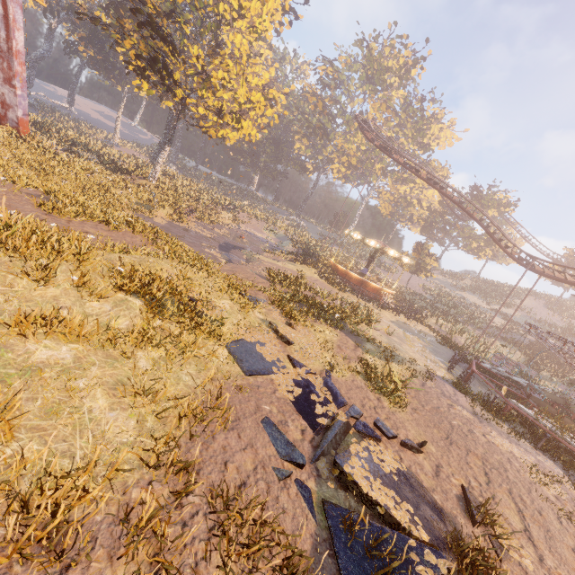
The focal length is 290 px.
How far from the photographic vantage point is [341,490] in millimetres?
5121

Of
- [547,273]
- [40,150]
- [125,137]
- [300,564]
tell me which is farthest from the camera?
[125,137]

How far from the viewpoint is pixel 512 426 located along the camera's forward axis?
11.5m

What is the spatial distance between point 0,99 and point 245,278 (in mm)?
21142

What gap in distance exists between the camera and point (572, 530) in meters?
6.74

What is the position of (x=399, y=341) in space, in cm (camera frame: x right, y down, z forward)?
(644, 313, 1656)

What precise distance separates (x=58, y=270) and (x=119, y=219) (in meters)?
6.32

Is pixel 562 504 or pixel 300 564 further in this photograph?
pixel 562 504

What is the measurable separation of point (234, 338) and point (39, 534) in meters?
5.74

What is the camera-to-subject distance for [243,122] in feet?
74.0

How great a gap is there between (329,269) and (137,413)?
25.1 meters

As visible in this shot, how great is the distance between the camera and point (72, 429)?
399cm

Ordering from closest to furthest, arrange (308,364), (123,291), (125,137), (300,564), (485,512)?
(300,564), (485,512), (123,291), (308,364), (125,137)

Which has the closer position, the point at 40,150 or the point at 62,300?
the point at 62,300

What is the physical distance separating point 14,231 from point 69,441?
5818 millimetres

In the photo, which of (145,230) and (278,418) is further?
(145,230)

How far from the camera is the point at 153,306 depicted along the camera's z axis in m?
7.22

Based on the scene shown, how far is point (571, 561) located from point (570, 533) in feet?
2.51

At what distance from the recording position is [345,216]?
2618 inches

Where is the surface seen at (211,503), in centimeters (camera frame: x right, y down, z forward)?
(-103, 293, 390)

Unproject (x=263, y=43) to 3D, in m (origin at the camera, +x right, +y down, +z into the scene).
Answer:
(-4.57, -46.80, 55.16)

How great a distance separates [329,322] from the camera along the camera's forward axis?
13.2 metres

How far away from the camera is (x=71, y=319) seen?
578cm
